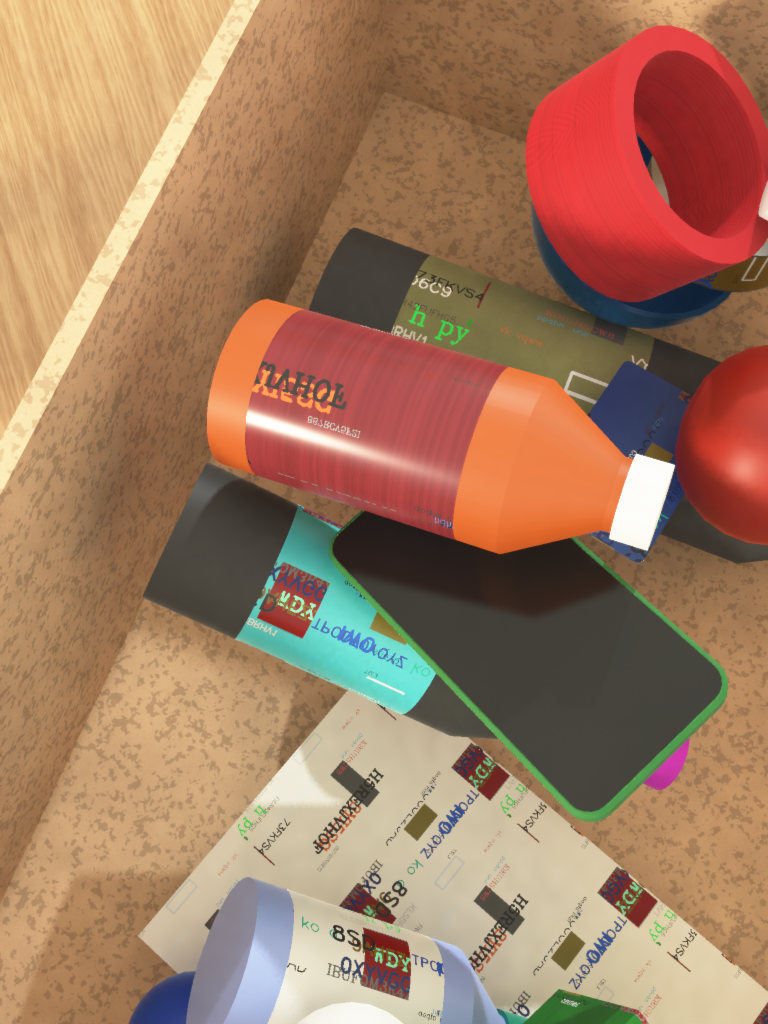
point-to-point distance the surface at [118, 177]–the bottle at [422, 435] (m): 0.359
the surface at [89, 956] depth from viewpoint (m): 0.521
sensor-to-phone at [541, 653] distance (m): 0.391
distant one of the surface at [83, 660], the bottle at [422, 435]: surface at [83, 660]
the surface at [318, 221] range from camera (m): 0.621
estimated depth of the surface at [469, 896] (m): 0.512
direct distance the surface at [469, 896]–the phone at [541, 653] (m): 0.175
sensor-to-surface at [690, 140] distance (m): 0.482
